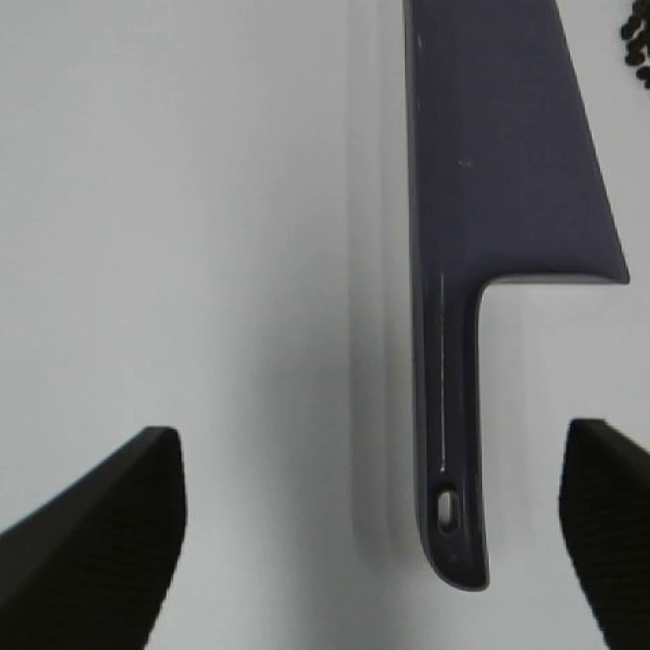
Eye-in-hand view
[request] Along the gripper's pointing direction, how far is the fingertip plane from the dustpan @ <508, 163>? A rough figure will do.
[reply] 26 cm
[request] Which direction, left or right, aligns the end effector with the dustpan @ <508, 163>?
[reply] right
